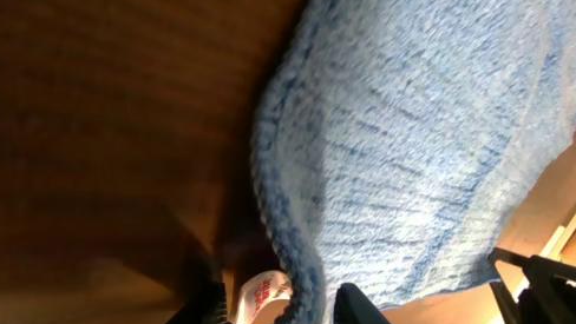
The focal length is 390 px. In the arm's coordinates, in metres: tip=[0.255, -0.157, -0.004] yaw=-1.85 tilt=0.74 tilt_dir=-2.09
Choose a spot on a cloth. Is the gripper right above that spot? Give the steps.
Cloth: at (458, 48)
Going straight down, the gripper lands at: (273, 301)
Error right in the picture: about 0.074 m
Error up in the picture: about 0.046 m
Picture right, in the arm's axes = (cos(yaw), sin(yaw)) = (cos(-1.85), sin(-1.85)) = (-0.276, -0.961)
Picture up, in the arm's axes = (-sin(yaw), cos(yaw)) = (0.961, -0.276)
Move = error right * picture right + error up * picture up = 0.074 * (-0.276, -0.961) + 0.046 * (0.961, -0.276) = (0.024, -0.084) m
New position = tip + move = (0.255, -0.157) + (0.024, -0.084) = (0.279, -0.241) m
Distance to move = sqrt(0.024^2 + (-0.084)^2) = 0.087 m
Lined up (within 0.02 m)? 0.087 >= 0.02, so no
